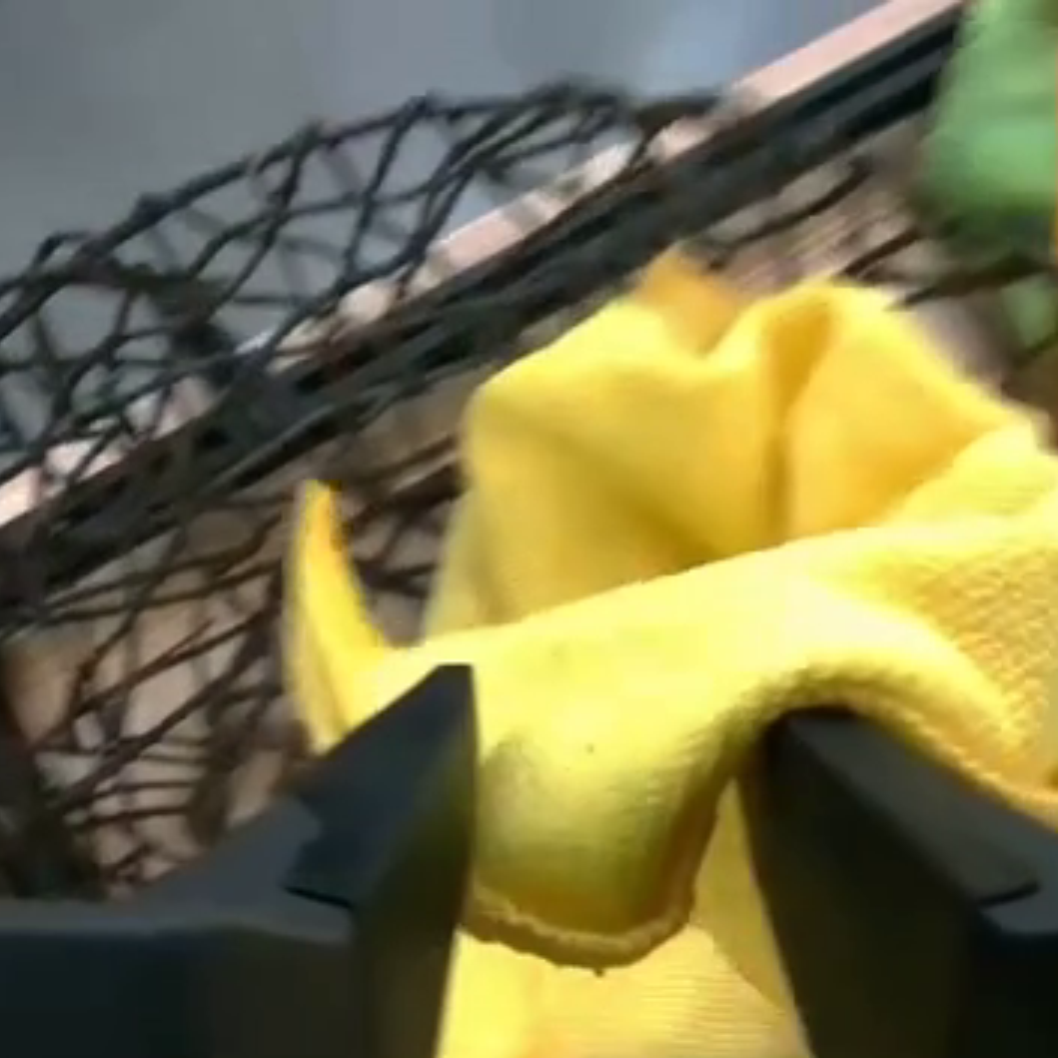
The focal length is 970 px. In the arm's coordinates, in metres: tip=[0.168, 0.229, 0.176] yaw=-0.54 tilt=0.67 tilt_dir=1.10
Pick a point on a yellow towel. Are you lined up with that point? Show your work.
Yellow towel: at (762, 642)
Where the gripper would land if lowered straight down: (617, 717)
Gap right in the image ≈ 0.013 m
Gap up in the image ≈ 0.003 m
Image right, in the arm's axes = (cos(yaw), sin(yaw)) = (cos(-0.54), sin(-0.54)) = (0.858, -0.514)
Image up, in the arm's axes = (-sin(yaw), cos(yaw)) = (0.514, 0.858)
Move = gap right × image right + gap up × image up = 0.013 × (0.858, -0.514) + 0.003 × (0.514, 0.858) = (0.013, -0.004) m
Target = tip + move = (0.168, 0.229) + (0.013, -0.004) = (0.181, 0.225) m
Distance to move = √(0.013² + (-0.004)²) = 0.014 m
Lined up (within 0.02 m)? 0.014 < 0.02, so yes
